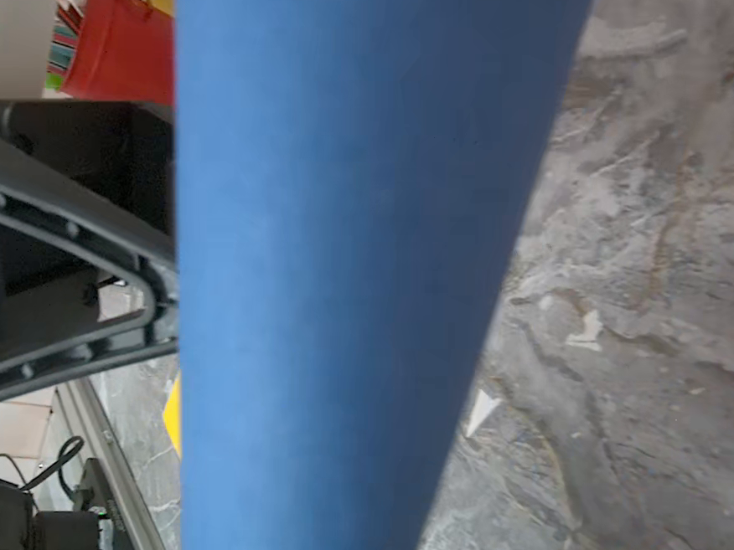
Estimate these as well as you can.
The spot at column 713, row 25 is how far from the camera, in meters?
0.206 m
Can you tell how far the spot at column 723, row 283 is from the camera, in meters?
0.185 m
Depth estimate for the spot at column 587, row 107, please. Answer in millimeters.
231 mm
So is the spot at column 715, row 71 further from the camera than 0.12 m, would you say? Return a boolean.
true
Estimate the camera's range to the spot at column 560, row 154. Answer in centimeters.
23.5 cm
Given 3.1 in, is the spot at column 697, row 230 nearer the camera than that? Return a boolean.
false
